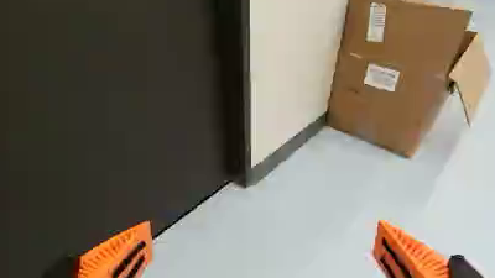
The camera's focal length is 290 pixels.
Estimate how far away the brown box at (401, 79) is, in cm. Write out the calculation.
Actual size ≈ 68.3 cm
Endpoints: (375, 144), (433, 2)
Size in the image = √((433 − 375)² + (144 − 2)²) = 153 px
Distance = focal length × actual size ÷ size in the image = 290 × 68.3 ÷ 153 = 129.5 cm
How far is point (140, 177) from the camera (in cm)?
92.8
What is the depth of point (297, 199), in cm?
123.9
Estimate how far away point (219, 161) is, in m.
1.212
